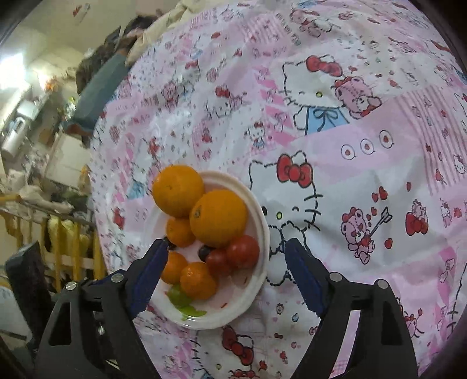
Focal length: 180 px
Question: i need to know: does the tomato at pixel 244,249 go farther from the camera or closer to the camera when it's moved to the cloth at pixel 224,94?
Answer: Farther

Question: In the picture, does the path from the cloth at pixel 224,94 to the white plate at pixel 237,291 go down or up?
Answer: Down

Question: Which way, up or down in the image, would the cloth at pixel 224,94 have to slide to end up at the tomato at pixel 244,249?
Answer: Down

Question: Would the tomato at pixel 244,249 turn out narrow enough for fingers spreading to 1.7 in?
Answer: Yes

